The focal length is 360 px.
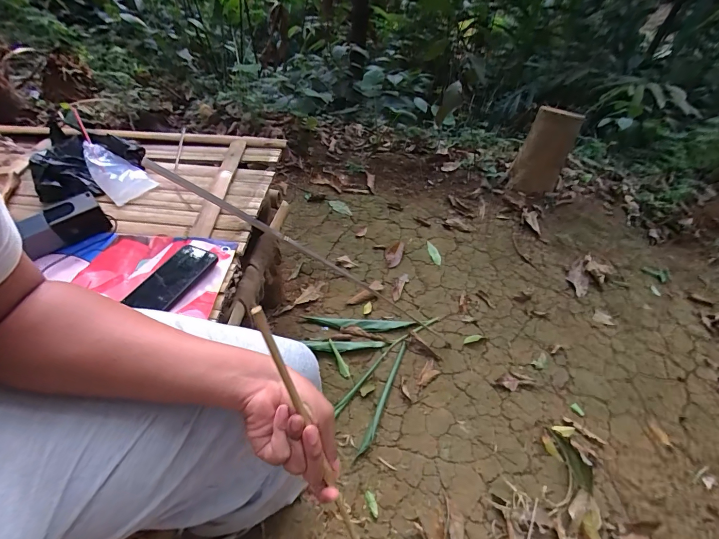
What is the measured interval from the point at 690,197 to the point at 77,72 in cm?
286.8

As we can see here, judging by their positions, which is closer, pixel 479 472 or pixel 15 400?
pixel 15 400

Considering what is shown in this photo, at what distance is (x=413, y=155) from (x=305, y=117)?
58.1cm

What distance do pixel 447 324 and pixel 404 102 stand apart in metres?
1.43

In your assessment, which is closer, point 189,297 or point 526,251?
point 189,297

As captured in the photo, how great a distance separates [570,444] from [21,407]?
3.453ft

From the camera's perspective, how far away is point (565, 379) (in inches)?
41.51

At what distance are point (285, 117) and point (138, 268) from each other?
136.6 centimetres

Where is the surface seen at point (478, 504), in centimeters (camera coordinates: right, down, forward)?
(27.1, 53.4, 81.9)

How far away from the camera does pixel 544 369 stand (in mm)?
1068

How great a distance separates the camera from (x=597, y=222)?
1520 mm

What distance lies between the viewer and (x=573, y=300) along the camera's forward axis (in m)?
1.23

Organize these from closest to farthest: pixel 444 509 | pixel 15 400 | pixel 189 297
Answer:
1. pixel 15 400
2. pixel 189 297
3. pixel 444 509

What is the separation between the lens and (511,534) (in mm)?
769

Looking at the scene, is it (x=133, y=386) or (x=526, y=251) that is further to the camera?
(x=526, y=251)

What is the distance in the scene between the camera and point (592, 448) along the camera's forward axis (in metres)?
0.92

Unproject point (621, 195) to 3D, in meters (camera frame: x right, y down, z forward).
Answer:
(1.208, -0.343, 1.670)

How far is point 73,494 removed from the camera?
1.006ft

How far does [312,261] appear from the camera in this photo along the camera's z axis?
4.203ft

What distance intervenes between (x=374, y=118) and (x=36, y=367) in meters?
1.97

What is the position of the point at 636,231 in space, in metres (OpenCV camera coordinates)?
(1.212, -0.169, 1.589)

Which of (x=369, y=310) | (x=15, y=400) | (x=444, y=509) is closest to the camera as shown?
(x=15, y=400)

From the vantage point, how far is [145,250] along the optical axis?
0.65m
